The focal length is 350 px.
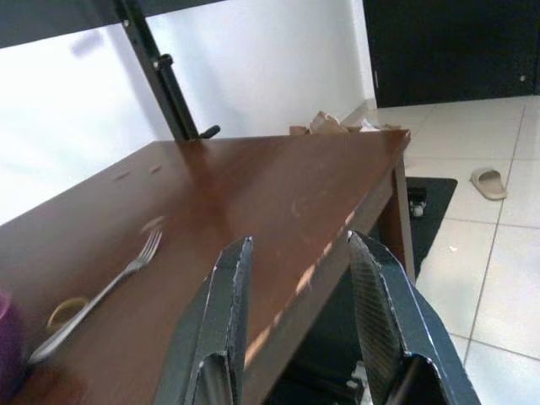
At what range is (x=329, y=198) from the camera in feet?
1.30

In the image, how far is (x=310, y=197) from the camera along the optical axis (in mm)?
410

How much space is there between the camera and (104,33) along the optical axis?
0.92 meters

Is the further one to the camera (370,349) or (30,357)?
(30,357)

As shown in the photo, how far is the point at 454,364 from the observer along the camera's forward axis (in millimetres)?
63

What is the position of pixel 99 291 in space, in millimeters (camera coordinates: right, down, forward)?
(-180, 94, 357)

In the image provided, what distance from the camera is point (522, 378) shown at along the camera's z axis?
2.559 feet

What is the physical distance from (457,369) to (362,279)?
1.30 inches

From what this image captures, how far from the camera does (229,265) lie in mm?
88

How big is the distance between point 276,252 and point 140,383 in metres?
0.16

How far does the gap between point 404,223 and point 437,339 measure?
491 millimetres

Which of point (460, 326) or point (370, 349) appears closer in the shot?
point (370, 349)

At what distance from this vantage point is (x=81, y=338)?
0.30 m

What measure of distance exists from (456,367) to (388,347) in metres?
0.01

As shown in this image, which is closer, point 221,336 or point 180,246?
point 221,336

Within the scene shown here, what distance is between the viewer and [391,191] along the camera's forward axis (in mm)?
467

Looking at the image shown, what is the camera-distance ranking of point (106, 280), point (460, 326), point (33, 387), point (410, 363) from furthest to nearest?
point (460, 326) > point (106, 280) > point (33, 387) > point (410, 363)

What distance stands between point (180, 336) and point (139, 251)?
14.45 inches

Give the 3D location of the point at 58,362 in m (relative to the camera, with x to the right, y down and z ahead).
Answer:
(-0.178, 0.133, 0.283)

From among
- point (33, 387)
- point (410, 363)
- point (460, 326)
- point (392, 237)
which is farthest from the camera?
point (460, 326)

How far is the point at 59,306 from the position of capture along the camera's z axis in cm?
35.4

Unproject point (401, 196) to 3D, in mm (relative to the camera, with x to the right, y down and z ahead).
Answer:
(187, -8, 501)

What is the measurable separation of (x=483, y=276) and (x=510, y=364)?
303 mm
